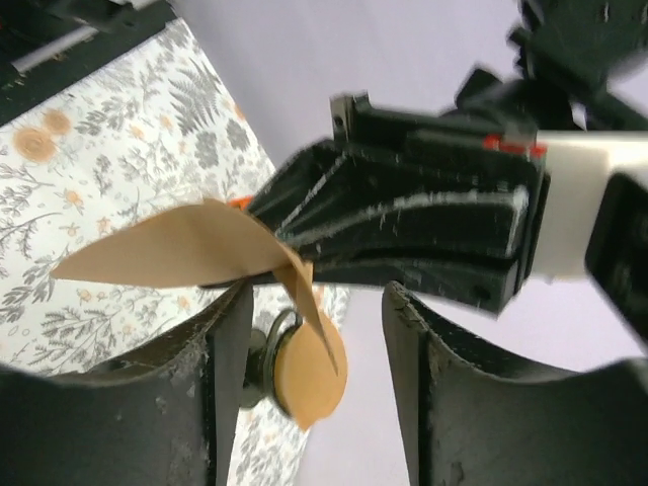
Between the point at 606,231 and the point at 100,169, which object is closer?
the point at 606,231

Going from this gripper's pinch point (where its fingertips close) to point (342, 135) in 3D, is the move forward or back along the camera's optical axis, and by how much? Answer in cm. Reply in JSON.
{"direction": "forward", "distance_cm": 3.3}

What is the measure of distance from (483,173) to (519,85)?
99mm

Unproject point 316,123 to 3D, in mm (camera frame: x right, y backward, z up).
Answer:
(-12, -795, 243)

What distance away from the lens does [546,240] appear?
150mm

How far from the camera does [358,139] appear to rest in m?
0.181

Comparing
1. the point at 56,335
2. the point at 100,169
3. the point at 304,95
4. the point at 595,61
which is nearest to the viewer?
the point at 595,61

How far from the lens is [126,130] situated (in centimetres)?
53.7

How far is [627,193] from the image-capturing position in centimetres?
12.1

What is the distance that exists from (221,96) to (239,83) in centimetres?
7.9

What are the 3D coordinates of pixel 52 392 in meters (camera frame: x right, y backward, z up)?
(-0.028, -0.041, -0.016)

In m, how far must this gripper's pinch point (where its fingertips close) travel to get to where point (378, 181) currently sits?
0.051

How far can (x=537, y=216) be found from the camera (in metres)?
0.143

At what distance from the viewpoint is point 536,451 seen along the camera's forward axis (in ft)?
0.170

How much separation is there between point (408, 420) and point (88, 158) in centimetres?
51.5

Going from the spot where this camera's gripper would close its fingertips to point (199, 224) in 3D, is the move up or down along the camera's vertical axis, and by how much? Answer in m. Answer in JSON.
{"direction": "up", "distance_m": 0.024}

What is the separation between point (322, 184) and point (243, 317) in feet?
0.223

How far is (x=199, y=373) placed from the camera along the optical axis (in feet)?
0.280

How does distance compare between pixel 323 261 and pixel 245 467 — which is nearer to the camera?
pixel 323 261

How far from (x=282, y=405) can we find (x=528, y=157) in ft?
1.152

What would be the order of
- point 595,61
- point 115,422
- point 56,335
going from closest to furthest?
point 115,422, point 595,61, point 56,335

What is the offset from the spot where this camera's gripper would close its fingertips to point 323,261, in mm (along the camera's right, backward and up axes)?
(3, -6, 11)

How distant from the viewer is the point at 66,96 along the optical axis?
47.4 centimetres

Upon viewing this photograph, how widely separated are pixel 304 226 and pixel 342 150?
0.041m

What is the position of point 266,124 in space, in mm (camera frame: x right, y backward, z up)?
(-116, -828, 252)

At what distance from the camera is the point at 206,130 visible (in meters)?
0.667

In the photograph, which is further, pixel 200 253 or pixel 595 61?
pixel 595 61
